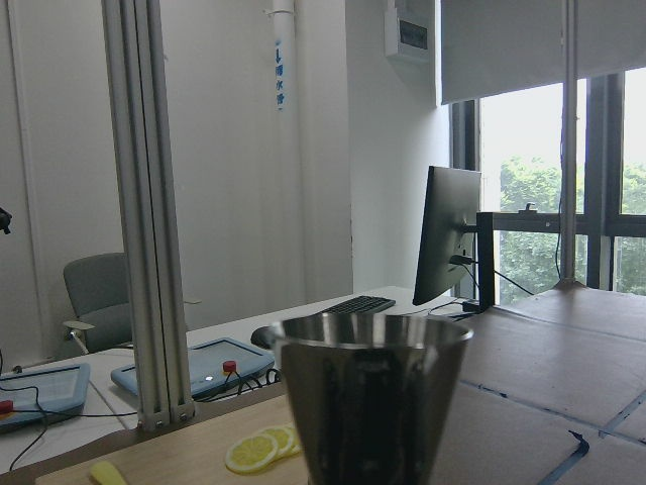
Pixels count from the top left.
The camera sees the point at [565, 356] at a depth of 0.814 metres.
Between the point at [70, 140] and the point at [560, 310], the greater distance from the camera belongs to the point at [70, 140].
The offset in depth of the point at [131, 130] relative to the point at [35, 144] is -1.589 metres.
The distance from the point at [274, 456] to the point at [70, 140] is 2.211 metres.
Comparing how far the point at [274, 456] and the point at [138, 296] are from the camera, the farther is the point at [138, 296].
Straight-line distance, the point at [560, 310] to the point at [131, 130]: 1.001 metres.
